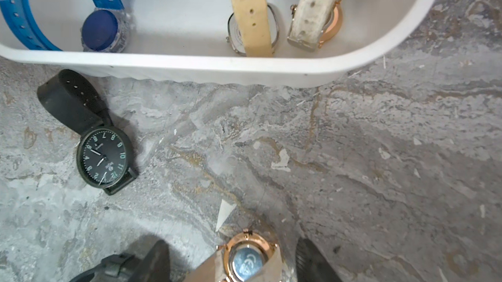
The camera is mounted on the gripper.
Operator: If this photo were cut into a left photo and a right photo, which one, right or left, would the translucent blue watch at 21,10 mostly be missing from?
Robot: Right
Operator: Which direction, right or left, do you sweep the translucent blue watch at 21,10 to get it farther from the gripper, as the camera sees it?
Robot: Left
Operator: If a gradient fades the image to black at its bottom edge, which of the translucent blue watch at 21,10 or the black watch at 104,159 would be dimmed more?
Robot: The black watch
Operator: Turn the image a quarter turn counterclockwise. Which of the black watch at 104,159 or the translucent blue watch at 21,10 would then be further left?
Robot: The translucent blue watch
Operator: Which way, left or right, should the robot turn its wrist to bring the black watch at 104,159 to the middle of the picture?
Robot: Left
